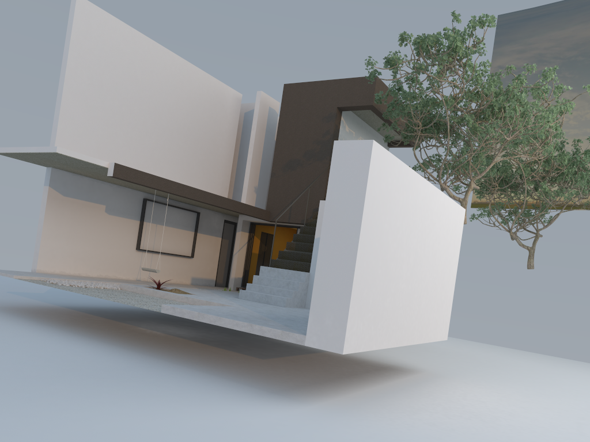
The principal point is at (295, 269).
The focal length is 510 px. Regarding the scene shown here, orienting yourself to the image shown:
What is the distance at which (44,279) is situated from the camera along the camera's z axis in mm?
9149

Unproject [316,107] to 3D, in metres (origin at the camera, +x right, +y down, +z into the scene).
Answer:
(0.55, -4.20, 13.25)

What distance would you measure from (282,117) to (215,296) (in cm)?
611

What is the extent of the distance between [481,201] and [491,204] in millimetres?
466

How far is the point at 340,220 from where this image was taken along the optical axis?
5.66 meters

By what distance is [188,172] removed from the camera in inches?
540

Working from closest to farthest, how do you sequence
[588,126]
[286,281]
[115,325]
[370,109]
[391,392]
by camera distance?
[391,392] < [115,325] < [286,281] < [370,109] < [588,126]

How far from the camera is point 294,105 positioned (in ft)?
44.7

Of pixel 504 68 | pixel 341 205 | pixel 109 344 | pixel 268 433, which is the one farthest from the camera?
pixel 504 68

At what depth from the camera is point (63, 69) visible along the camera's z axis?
10.5 m

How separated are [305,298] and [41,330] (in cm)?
489

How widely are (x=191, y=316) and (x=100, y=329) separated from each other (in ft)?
9.48

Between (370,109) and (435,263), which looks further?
(370,109)

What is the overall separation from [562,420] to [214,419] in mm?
4843

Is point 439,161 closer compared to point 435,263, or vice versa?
point 435,263

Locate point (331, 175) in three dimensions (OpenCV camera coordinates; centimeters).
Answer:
(41, -106, 577)

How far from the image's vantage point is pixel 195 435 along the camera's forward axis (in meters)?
4.18

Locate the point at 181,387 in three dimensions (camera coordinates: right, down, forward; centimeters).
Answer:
(-126, 132, 568)

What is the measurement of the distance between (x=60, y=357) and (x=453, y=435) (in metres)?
4.71

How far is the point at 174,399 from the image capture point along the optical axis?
5144mm

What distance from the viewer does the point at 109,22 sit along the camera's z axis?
11169mm

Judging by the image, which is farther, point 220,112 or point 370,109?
point 220,112

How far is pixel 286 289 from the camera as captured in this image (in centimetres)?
1009
